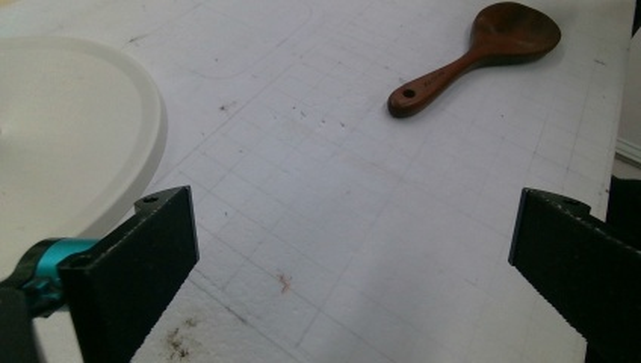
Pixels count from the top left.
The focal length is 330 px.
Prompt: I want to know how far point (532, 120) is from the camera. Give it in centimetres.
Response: I'd say 25.6 centimetres.

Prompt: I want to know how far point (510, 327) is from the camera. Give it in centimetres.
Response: I'd say 16.8 centimetres.

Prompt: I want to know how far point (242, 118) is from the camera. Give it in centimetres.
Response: I'd say 23.8 centimetres.

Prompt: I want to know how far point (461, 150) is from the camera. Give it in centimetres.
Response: I'd say 23.4 centimetres.

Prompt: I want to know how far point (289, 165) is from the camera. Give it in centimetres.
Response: I'd say 21.7 centimetres.

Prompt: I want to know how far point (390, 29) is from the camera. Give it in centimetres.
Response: I'd say 31.5 centimetres.

